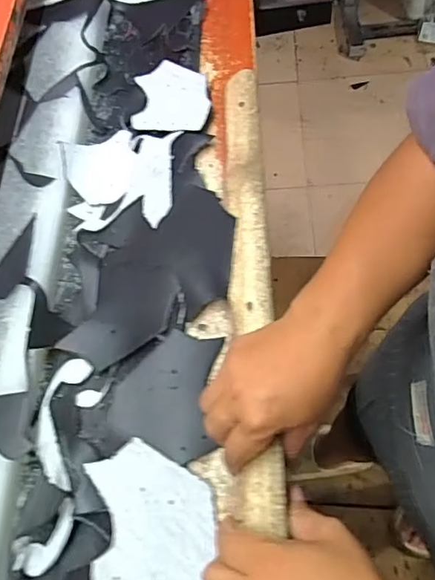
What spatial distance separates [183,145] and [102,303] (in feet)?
0.643

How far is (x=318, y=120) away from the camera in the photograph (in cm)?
179.6

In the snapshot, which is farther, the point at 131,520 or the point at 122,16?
the point at 122,16

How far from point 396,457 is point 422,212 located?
1.040 feet

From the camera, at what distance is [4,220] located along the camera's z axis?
0.552 metres

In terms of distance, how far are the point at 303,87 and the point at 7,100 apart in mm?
1480

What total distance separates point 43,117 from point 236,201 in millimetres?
279

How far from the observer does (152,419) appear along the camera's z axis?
1.523 ft

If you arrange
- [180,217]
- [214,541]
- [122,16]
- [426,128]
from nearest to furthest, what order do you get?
[426,128]
[214,541]
[180,217]
[122,16]

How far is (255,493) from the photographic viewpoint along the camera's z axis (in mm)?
407

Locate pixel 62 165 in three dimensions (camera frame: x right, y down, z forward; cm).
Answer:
(-17.4, -14.1, 56.7)

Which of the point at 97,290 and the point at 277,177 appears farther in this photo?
the point at 277,177

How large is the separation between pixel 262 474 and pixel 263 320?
0.389 ft

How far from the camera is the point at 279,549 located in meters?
0.355

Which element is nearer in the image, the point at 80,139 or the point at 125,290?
the point at 125,290

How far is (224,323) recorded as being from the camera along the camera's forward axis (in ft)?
1.622

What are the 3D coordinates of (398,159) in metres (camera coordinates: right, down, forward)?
(0.149, -0.107, 0.402)

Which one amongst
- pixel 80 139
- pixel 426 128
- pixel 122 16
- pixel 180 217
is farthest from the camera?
pixel 122 16

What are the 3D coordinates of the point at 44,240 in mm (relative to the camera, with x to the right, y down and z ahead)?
(-180, -54, 537)

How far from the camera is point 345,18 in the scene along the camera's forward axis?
1.884 metres

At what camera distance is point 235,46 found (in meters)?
0.626

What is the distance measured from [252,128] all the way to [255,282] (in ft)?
0.582

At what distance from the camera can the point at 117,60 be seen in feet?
2.199
